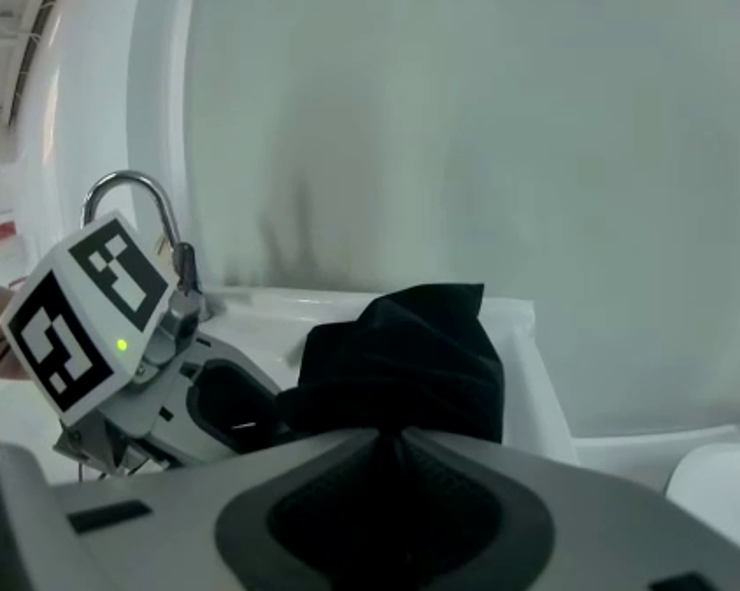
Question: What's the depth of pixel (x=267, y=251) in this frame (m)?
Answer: It's roughly 0.565 m from the lens.

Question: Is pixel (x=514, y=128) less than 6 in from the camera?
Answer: no

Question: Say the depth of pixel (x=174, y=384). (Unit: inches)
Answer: That's 5.8 in.

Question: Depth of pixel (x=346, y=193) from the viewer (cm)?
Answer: 47.2 cm or so.

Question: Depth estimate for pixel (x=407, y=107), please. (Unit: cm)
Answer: That's 38.9 cm.

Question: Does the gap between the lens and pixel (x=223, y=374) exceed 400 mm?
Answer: no

